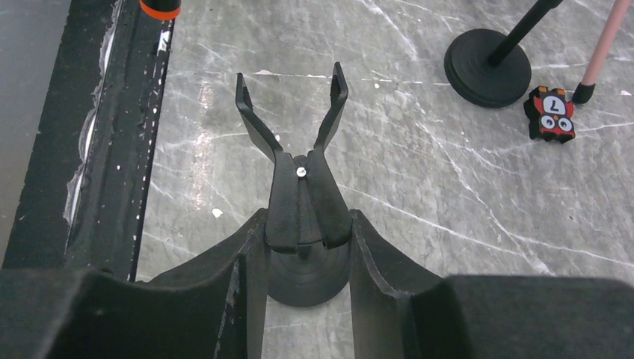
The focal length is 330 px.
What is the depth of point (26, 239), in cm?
30.9
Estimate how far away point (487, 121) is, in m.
0.41
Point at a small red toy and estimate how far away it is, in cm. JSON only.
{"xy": [549, 111], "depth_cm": 40.4}
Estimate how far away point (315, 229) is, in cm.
13.1
